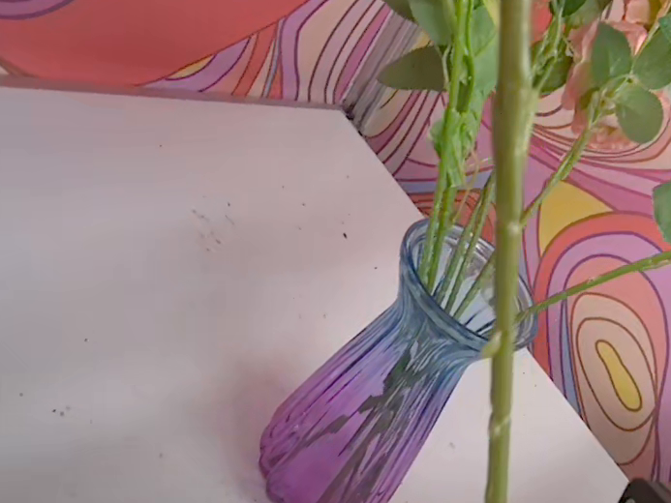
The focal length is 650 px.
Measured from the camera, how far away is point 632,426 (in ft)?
2.425

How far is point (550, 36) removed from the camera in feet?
1.312

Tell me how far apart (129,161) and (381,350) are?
1.155ft

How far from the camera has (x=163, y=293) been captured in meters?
0.590

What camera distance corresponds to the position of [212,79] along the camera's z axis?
32.87 inches

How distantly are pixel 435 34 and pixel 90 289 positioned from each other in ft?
1.080

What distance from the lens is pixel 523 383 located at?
72.5 cm

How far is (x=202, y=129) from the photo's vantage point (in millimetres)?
767

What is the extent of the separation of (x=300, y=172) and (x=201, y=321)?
257 millimetres

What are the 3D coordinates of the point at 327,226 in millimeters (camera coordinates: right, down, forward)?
(-1, -24, 751)

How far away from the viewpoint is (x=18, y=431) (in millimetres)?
467

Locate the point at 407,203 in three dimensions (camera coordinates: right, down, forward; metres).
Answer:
(0.098, -0.058, 0.863)

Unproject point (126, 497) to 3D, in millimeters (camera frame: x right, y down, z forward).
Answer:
(-124, 147, 461)

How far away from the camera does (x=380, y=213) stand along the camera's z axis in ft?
2.689

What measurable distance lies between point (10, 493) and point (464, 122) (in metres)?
0.330

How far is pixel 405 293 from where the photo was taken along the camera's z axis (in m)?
0.390

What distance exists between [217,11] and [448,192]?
1.551 feet

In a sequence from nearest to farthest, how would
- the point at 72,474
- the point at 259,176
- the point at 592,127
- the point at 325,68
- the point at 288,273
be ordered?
the point at 592,127
the point at 72,474
the point at 288,273
the point at 259,176
the point at 325,68

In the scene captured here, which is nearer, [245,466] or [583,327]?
[245,466]

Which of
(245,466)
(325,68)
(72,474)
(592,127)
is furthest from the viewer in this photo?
(325,68)

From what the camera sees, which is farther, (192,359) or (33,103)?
(33,103)

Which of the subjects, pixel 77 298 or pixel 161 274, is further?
pixel 161 274

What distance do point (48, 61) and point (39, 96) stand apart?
0.172ft
